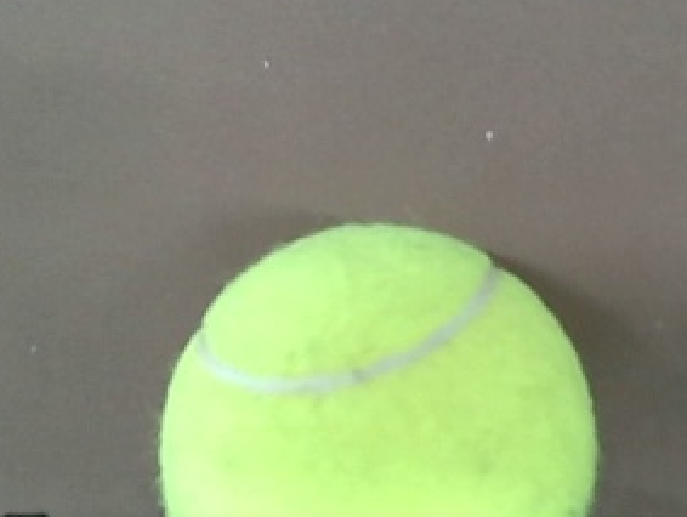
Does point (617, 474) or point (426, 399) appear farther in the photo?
point (617, 474)

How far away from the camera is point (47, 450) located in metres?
0.189

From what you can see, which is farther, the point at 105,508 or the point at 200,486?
the point at 105,508

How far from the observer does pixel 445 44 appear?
158 millimetres

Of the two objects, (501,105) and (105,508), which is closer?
(501,105)

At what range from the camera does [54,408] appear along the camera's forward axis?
186 millimetres

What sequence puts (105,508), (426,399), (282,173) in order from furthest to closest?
(105,508), (282,173), (426,399)

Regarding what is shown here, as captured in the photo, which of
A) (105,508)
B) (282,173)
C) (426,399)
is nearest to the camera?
(426,399)

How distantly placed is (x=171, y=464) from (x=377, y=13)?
0.084 meters

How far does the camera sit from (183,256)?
0.175m

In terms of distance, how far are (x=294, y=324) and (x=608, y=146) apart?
2.38 inches

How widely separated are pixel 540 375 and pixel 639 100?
4.9cm

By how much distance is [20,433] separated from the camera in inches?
7.44

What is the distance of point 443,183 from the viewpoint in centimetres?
16.3

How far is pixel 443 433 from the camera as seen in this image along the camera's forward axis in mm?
144

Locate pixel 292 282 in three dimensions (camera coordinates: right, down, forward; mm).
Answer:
(-8, 4, 157)

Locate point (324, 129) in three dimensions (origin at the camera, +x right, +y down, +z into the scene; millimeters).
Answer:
(-3, -23, 165)

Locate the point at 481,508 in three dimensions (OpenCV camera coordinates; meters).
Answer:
(0.021, 0.037, 0.142)

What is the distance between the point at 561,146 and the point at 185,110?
0.067 m

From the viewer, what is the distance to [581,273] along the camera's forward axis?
162 mm

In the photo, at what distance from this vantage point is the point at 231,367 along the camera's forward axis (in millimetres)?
154

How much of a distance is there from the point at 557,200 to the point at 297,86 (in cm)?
4.9

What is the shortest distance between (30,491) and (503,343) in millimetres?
102
